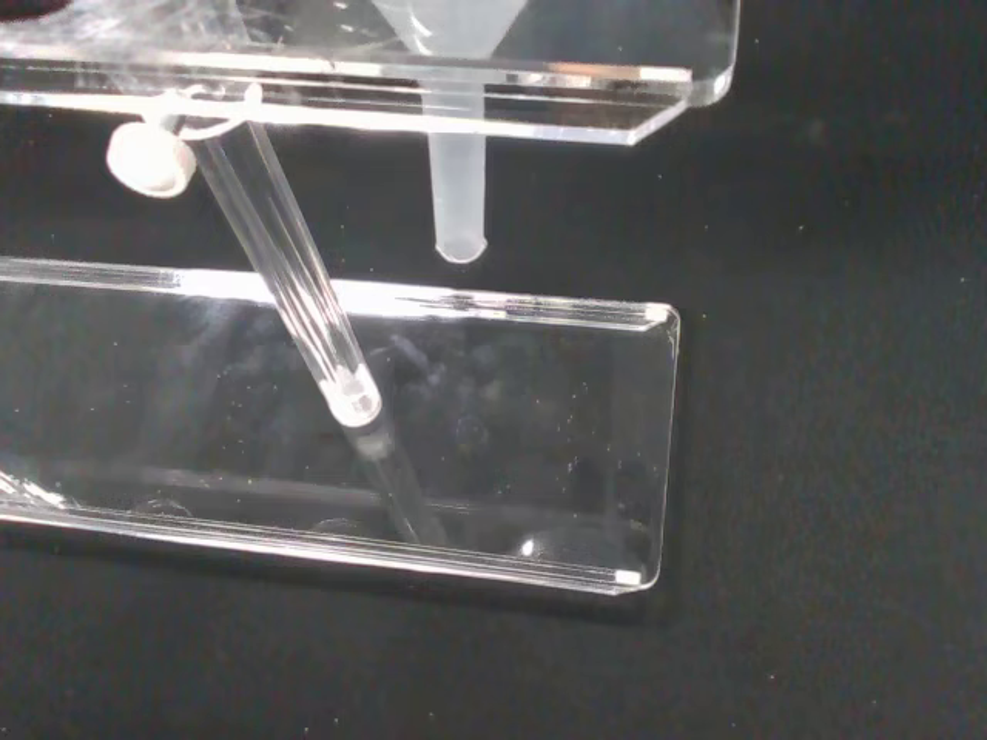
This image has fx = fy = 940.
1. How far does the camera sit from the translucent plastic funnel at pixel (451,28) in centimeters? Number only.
12.9
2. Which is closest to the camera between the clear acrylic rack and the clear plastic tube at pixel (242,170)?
clear plastic tube
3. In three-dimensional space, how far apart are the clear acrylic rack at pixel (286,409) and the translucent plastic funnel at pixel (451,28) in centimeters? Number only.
19.9
